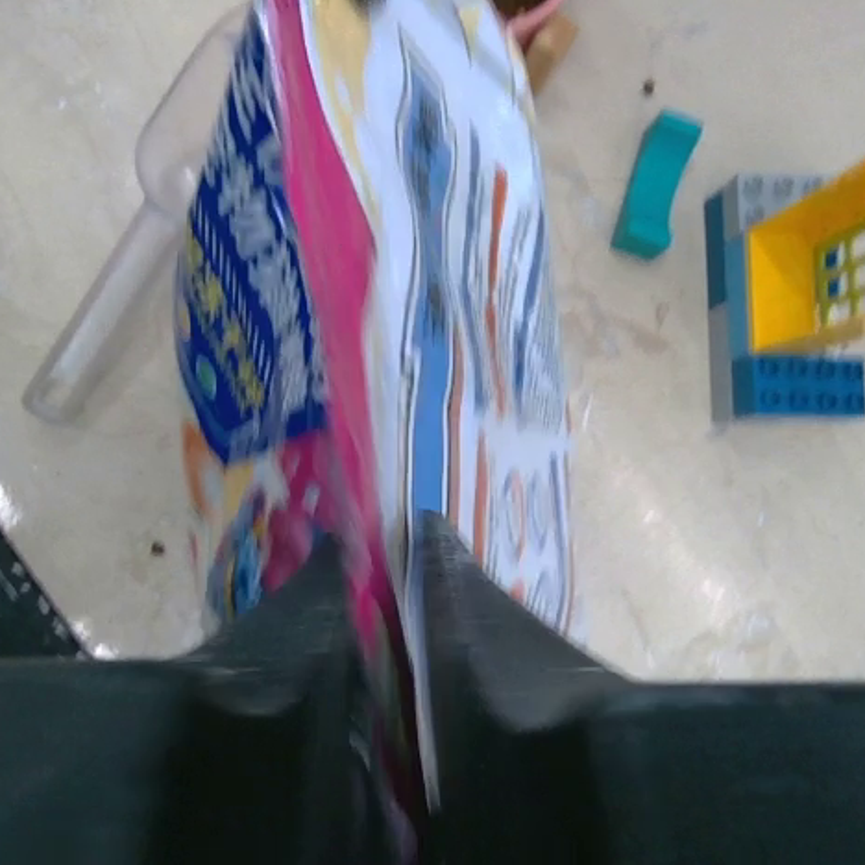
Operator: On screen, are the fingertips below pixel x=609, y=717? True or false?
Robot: False.
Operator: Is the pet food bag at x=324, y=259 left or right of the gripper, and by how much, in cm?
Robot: Roughly 1.0 cm to the left for the pet food bag at x=324, y=259.
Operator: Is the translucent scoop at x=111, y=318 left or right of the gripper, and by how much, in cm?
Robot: Roughly 14.4 cm to the left for the translucent scoop at x=111, y=318.
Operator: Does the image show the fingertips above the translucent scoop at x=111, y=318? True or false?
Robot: False.
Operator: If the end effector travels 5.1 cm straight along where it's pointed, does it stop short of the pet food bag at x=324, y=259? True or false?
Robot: false
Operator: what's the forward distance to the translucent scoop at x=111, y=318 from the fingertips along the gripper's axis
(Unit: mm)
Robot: Approx. 238 mm.
